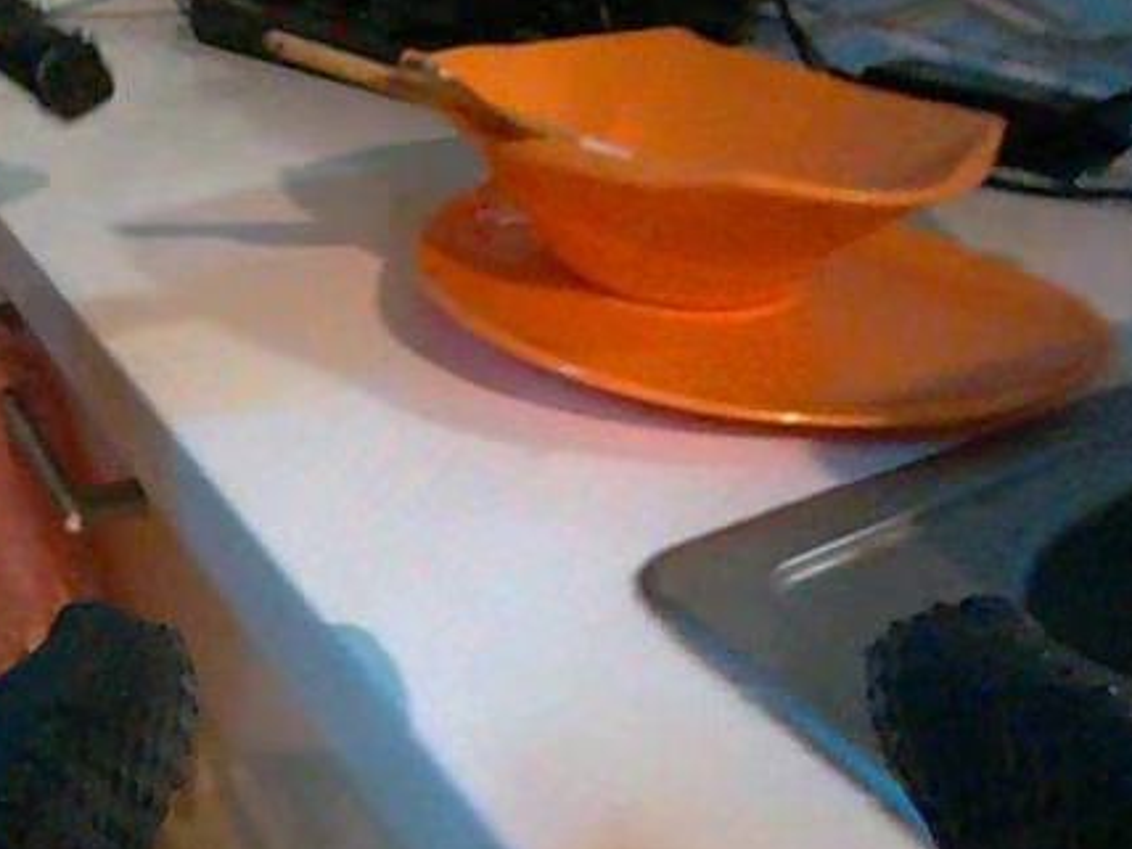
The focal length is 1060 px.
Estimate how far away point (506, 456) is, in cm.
29.2
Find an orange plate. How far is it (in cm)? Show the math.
Location: (1006, 345)
Edge pixels: (428, 293), (1111, 349)
Size in the image = sqrt((1111 - 428)^2 + (349 - 293)^2) = 685 px
Physical size ≈ 21.5 cm
Distance from the camera = focal length * physical size / size in the image = 1060 * 21.5 / 685 = 33.3 cm
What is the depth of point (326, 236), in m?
0.416
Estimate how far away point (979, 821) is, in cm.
8.4
